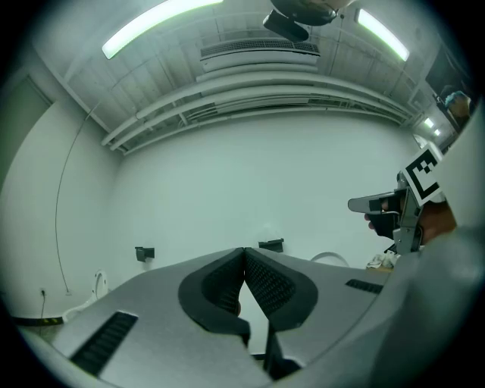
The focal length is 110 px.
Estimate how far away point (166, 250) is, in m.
0.999
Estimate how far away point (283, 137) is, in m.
1.284
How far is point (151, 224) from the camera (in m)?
1.129
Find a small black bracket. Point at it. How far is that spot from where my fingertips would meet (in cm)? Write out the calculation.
Where the fingertips would meet: pixel (250, 245), depth ≈ 11.0 cm
Small black bracket: pixel (271, 245), depth ≈ 86.8 cm
Forward = object depth - fingertip depth = 86.8 - 11.0 = 75.8 cm
Right of the fingertips ≈ 22.8 cm
Down from the fingertips ≈ 38.3 cm
Total distance = sqrt(forward^2 + right^2 + down^2) = sqrt(75.8^2 + 22.8^2 + 38.3^2) = 87.9 cm
